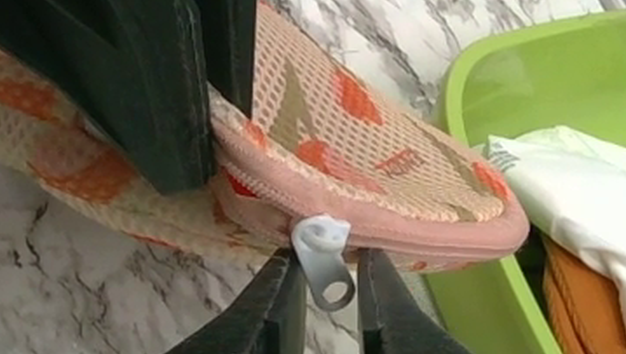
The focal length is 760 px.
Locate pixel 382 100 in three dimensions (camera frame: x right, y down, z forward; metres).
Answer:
(0.020, -0.022, 0.212)

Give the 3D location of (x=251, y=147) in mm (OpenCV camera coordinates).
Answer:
(-10, -5, 134)

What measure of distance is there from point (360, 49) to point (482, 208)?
0.839ft

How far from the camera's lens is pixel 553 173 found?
0.352 metres

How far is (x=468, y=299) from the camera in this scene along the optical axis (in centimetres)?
33.7

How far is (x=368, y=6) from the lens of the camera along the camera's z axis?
45.2 cm

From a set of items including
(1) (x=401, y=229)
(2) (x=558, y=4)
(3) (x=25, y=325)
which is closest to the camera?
(1) (x=401, y=229)

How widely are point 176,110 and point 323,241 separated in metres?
0.034

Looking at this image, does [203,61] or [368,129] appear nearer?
[203,61]

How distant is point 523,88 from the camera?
43.0 cm

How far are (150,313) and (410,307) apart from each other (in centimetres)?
21.9

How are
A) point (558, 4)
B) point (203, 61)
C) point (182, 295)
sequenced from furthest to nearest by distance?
point (558, 4), point (182, 295), point (203, 61)

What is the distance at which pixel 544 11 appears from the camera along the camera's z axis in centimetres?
54.2

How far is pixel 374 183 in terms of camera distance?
0.179 m

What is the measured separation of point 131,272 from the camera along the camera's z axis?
0.312m

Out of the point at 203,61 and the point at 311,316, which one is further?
the point at 311,316

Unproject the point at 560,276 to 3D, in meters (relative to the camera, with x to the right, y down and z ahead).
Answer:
(0.109, 0.043, 0.325)

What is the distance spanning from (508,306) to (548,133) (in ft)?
0.620

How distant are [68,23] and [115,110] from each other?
0.65 inches

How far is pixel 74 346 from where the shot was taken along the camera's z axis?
290mm

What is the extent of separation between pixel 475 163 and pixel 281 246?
0.283 ft

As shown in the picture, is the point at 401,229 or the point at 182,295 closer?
the point at 401,229

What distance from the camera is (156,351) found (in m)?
0.303
